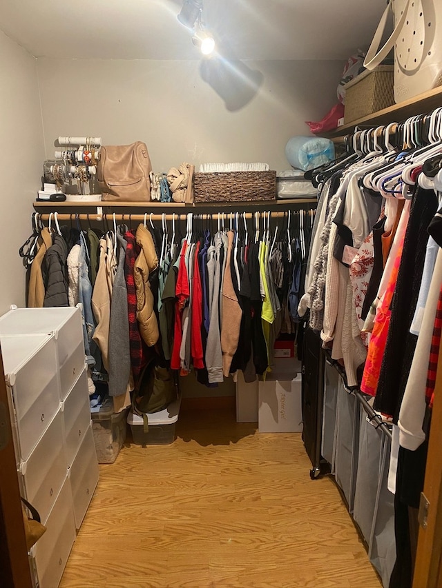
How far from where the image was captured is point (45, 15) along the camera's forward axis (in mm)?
1917

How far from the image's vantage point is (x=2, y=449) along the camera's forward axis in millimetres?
738

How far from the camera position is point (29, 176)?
237 cm

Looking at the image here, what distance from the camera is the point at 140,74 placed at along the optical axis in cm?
258

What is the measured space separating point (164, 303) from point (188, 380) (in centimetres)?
84

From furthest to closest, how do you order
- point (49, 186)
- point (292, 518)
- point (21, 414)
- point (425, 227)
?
point (49, 186), point (292, 518), point (21, 414), point (425, 227)

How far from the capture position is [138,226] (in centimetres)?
258

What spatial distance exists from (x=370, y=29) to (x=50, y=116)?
6.23 ft

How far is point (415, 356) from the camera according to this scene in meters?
0.97

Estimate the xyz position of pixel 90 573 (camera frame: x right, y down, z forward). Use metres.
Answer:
(-0.57, 1.22, 1.81)

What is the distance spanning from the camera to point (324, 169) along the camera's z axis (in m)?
2.25

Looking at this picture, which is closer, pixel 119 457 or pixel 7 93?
pixel 7 93

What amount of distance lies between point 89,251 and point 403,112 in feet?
5.81

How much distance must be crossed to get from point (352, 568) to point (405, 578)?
54 centimetres

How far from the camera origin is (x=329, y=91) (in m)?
2.67

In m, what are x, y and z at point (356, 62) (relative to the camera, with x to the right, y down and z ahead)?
(0.76, -1.30, 2.34)

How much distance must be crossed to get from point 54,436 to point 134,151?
161 centimetres

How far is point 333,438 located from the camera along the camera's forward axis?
2199 millimetres

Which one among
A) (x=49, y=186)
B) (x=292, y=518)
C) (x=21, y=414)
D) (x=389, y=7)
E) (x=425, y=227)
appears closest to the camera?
(x=425, y=227)

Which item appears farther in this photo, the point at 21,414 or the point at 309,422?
the point at 309,422

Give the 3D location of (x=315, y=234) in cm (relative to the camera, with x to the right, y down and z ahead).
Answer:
(47, -30, 207)

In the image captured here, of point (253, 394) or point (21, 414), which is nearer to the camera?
point (21, 414)

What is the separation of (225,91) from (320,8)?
89cm
